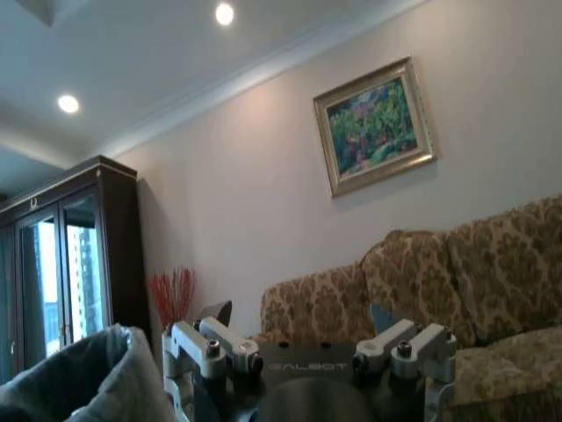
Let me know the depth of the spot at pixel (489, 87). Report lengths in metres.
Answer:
2.017 metres.
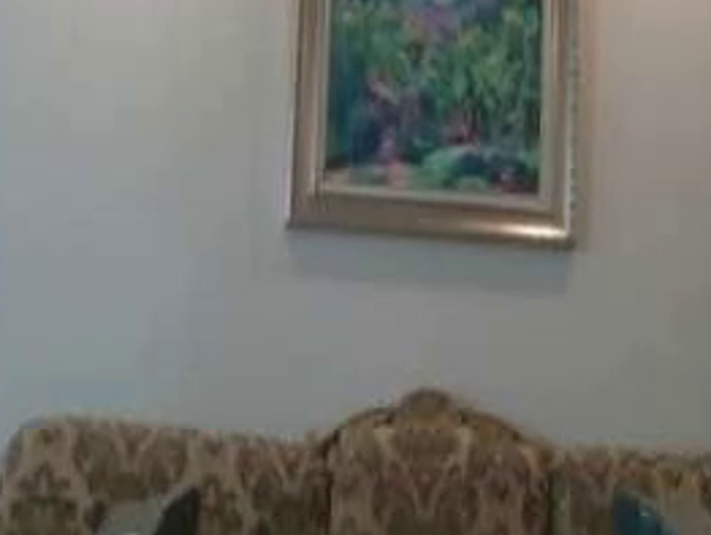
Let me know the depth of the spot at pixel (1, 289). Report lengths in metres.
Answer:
2.265 metres.
